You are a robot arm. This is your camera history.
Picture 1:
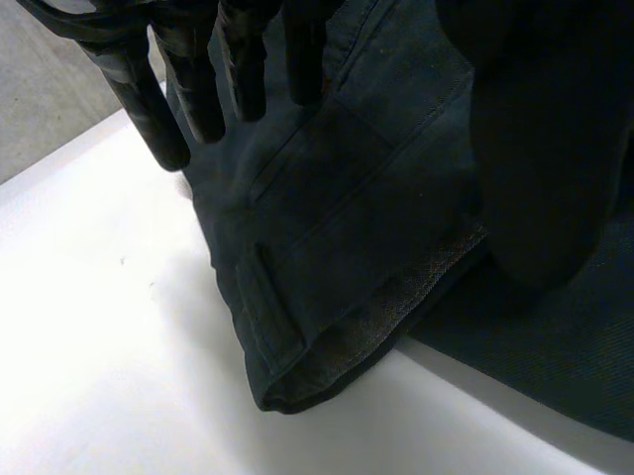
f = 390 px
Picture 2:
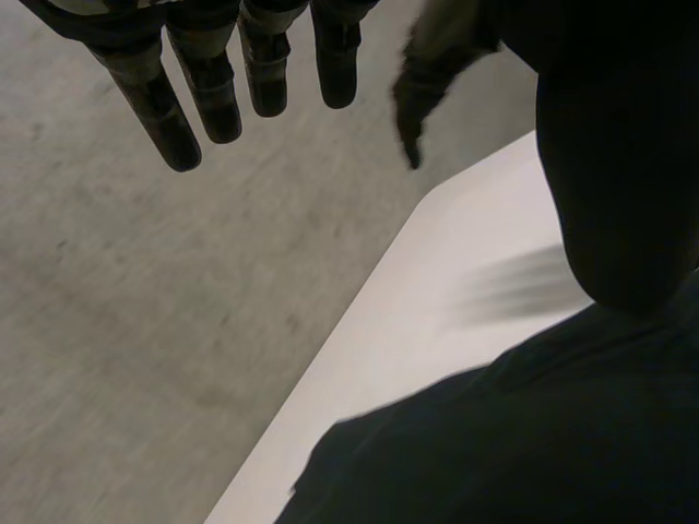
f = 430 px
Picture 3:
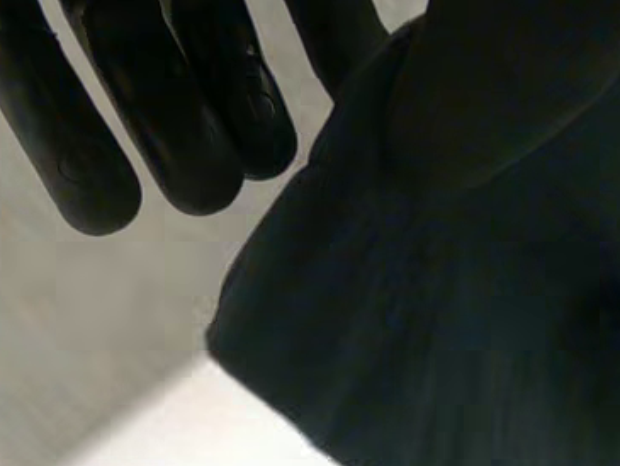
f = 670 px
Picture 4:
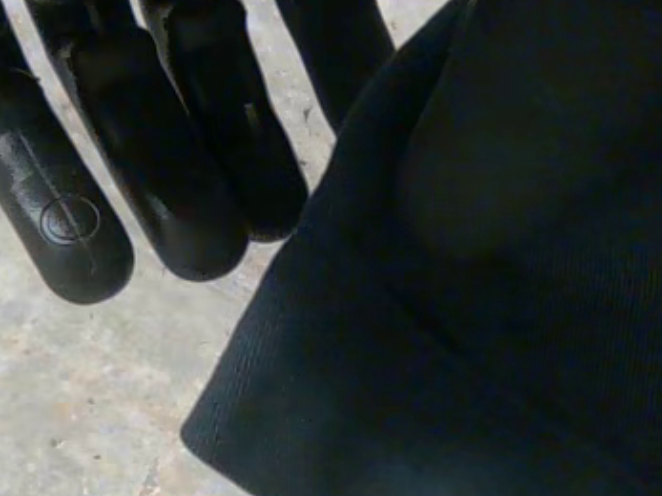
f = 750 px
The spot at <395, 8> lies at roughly 60.5 cm from the camera.
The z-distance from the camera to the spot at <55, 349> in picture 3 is 67.3 cm.
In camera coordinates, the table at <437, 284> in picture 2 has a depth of 58.2 cm.
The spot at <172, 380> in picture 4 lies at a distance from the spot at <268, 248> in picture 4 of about 11.7 cm.
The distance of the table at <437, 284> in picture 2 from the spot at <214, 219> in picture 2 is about 40.2 cm.
